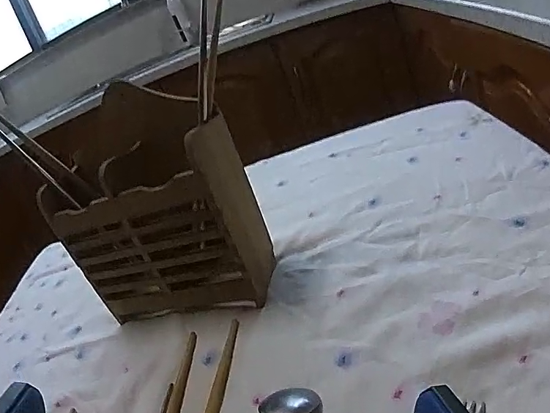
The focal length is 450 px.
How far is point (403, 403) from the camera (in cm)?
22.0
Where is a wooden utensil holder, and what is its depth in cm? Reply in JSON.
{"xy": [186, 241], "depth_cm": 32.2}
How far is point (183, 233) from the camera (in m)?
0.318
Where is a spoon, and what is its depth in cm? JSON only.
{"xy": [291, 411], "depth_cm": 24.3}
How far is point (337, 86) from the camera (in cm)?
120.7
